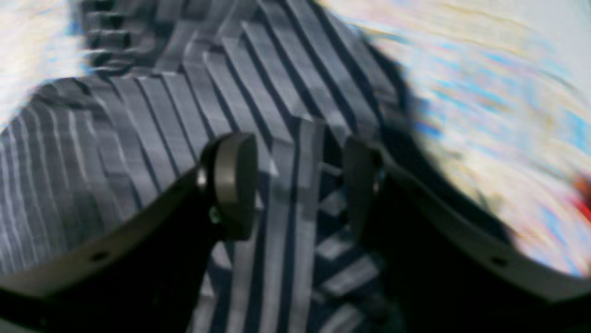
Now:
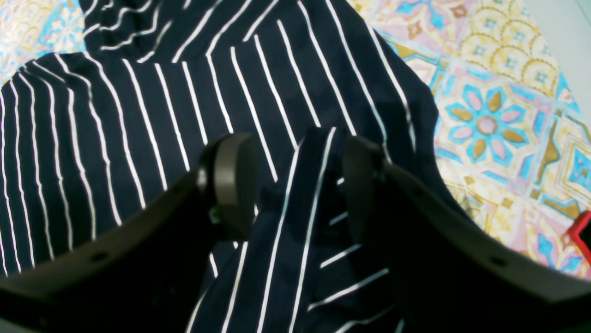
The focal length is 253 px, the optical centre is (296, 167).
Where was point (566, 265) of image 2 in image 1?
[566, 234]
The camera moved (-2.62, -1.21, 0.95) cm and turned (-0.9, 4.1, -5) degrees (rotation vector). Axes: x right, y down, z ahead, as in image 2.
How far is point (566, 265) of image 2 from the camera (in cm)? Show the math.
Same point in image 1: (566, 234)
Lens distortion: too large to triangulate
Depth ~ 19.7 cm
